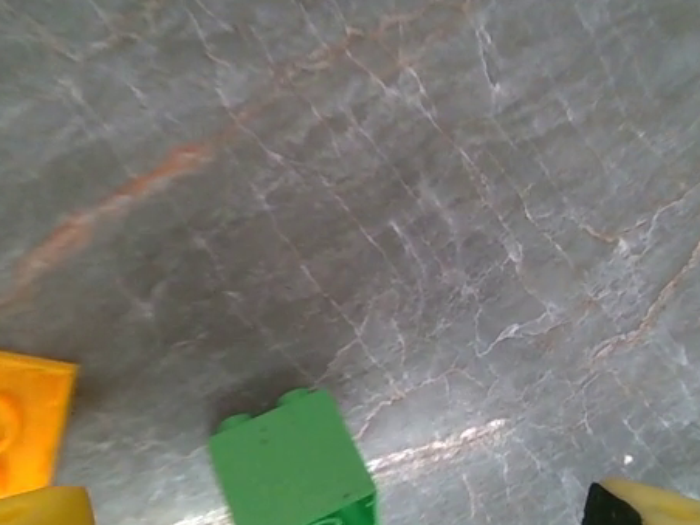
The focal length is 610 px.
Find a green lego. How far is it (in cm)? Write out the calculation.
Location: (296, 482)
Opposite edges: (231, 511), (357, 452)
Span in the image = √((357 − 231)² + (511 − 452)²) = 139 px
Actual span ≈ 3.0 cm
Depth = focal length × actual span / span in the image = 610 × 3.0 / 139 = 13.2 cm
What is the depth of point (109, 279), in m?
0.147
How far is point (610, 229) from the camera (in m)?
0.177
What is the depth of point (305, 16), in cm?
15.5
